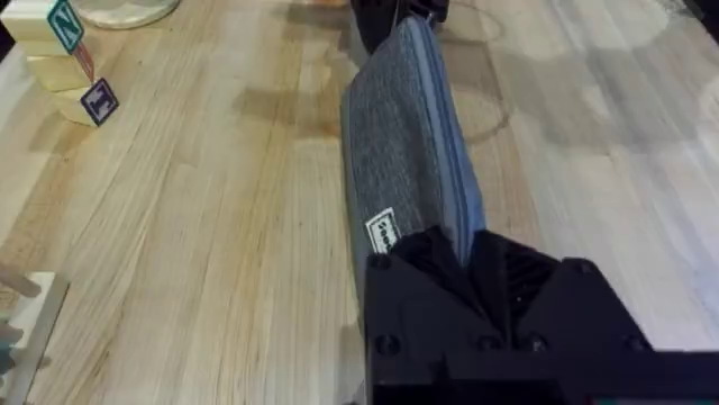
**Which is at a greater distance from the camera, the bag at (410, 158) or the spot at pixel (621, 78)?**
spot at pixel (621, 78)

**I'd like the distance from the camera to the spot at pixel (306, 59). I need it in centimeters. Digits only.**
38.6

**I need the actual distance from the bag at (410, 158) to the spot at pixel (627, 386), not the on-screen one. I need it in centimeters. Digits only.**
14.6

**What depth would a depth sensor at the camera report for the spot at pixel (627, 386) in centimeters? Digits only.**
8.5

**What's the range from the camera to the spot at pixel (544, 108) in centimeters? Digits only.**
36.0

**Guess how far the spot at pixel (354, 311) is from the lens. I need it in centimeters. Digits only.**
25.3

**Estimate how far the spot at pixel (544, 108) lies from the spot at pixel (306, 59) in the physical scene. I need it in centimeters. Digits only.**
22.1

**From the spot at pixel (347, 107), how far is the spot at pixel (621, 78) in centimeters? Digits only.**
27.5

